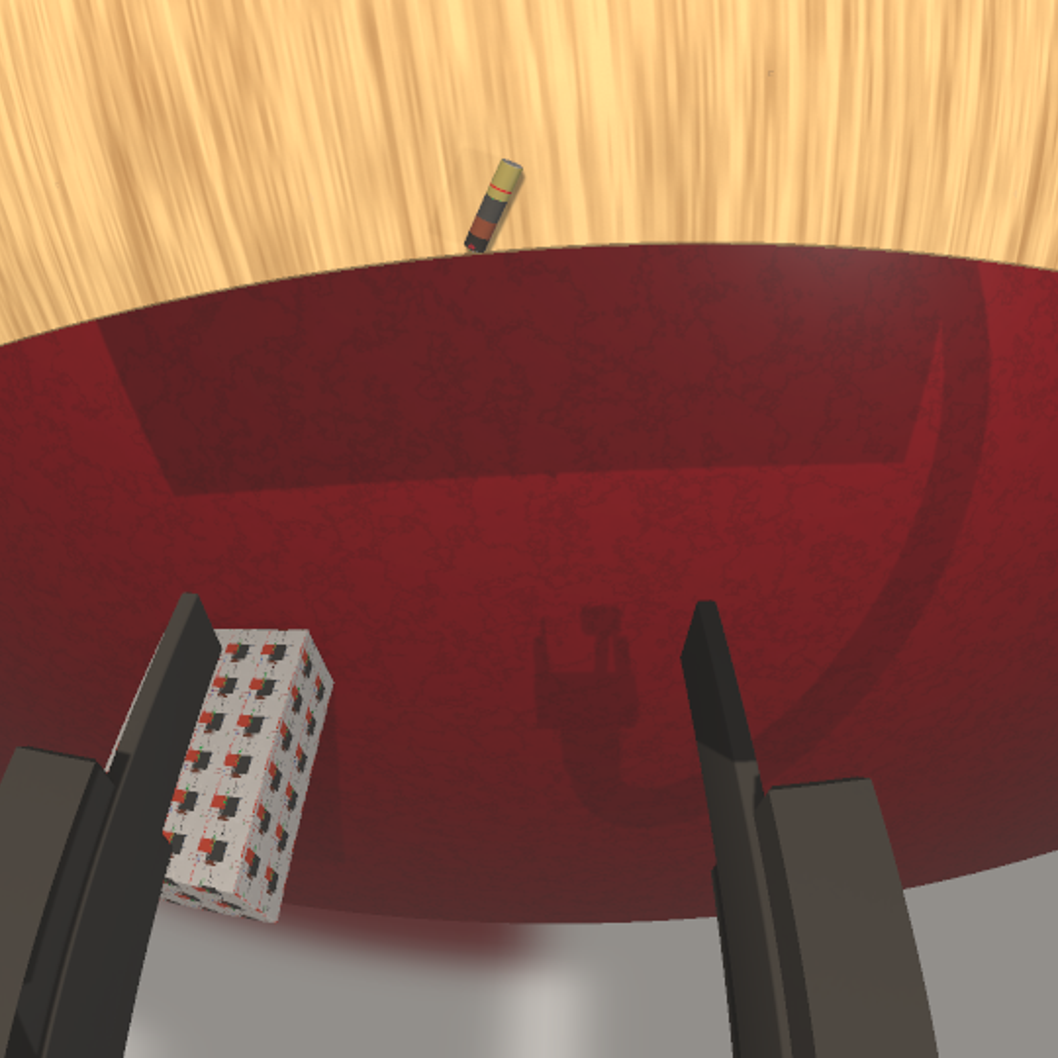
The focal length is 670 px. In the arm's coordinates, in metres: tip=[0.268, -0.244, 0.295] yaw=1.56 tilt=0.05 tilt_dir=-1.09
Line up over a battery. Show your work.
Battery: at (492, 204)
Spot straight below the gripper: (511, 203)
Error right in the picture ≈ -0.008 m
Error up in the picture ≈ 0.002 m
Picture right, in the arm's axes = (cos(yaw), sin(yaw)) = (cos(1.56), sin(1.56)) = (0.011, 1.000)
Picture up, in the arm's axes = (-sin(yaw), cos(yaw)) = (-1.000, 0.011)
Move = error right × picture right + error up × picture up = -0.008 × (0.011, 1.000) + 0.002 × (-1.000, 0.011) = (-0.002, -0.008) m
Target = tip + move = (0.268, -0.244) + (-0.002, -0.008) = (0.266, -0.252) m
Distance to move = √((-0.002)² + (-0.008)²) = 0.008 m
Lined up to begin with (within 0.02 m)? 0.008 < 0.02, so yes
